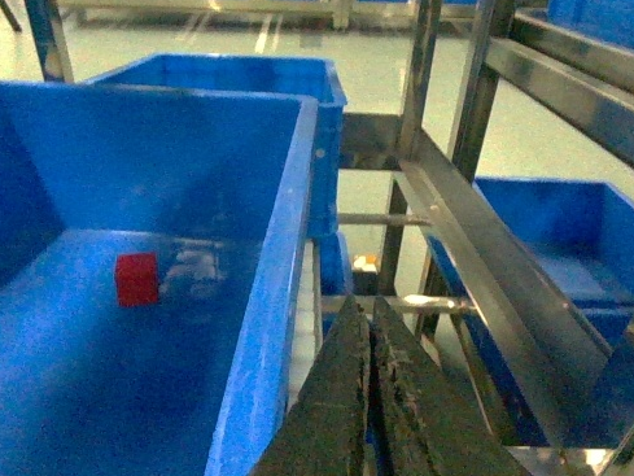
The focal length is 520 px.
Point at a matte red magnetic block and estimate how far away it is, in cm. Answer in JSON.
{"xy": [138, 278], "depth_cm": 46.8}
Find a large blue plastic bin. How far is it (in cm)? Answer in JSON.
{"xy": [36, 385], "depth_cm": 39.1}
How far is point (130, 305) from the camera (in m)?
0.48
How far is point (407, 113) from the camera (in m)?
0.98
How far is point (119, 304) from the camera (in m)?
0.48
